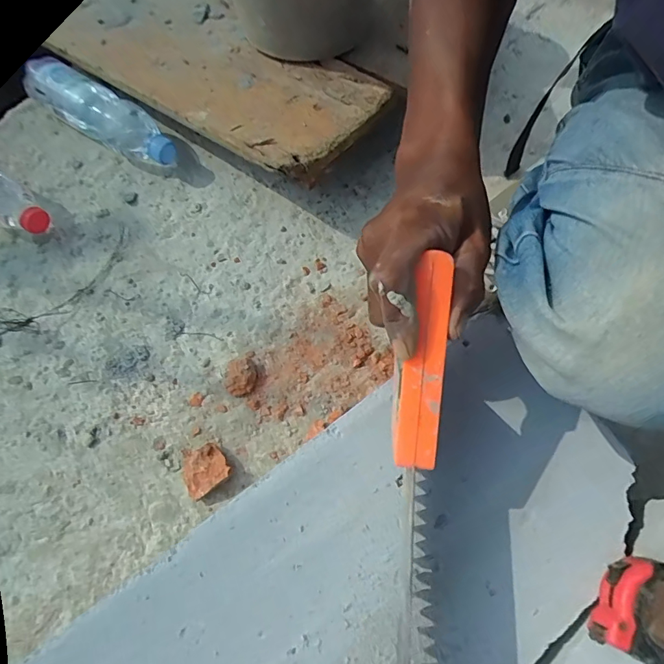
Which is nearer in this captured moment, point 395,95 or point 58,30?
point 395,95

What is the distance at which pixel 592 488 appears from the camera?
332 millimetres

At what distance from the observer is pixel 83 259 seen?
1.875 ft

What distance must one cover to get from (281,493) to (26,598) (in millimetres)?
309

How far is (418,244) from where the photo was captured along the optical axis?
0.774 ft

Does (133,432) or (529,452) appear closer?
(529,452)

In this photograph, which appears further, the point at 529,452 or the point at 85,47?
the point at 85,47

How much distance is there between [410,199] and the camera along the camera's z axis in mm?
262

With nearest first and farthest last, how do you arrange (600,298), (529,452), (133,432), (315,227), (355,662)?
(600,298) → (355,662) → (529,452) → (133,432) → (315,227)

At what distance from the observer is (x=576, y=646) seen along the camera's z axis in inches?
11.71

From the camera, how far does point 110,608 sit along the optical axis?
307 mm

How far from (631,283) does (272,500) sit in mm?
259

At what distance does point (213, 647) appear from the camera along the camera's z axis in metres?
0.299

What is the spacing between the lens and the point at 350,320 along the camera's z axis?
543 mm

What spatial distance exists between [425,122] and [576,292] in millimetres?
156

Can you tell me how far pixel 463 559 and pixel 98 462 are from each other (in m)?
0.376

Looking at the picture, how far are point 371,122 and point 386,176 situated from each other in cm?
8.7

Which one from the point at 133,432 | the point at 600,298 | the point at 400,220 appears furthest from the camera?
the point at 133,432

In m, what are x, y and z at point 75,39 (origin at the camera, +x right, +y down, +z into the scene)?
(-0.342, -0.390, 0.617)

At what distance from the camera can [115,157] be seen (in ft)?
2.063

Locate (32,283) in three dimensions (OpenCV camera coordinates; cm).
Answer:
(-36.5, -6.0, 56.3)

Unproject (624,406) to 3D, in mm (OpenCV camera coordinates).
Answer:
(128, 32, 202)
